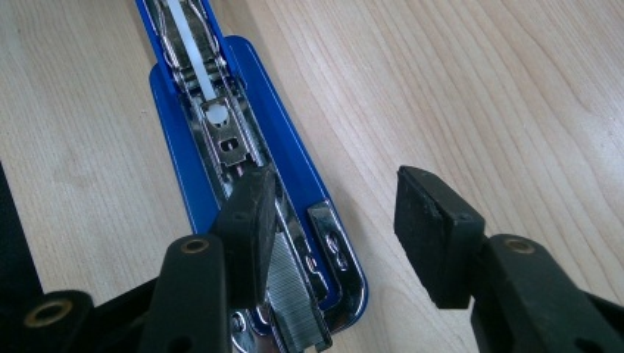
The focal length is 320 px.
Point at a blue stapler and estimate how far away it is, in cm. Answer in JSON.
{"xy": [230, 134], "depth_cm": 11.3}
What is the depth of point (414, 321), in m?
0.133
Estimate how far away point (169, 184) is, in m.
0.139
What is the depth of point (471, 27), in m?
0.161
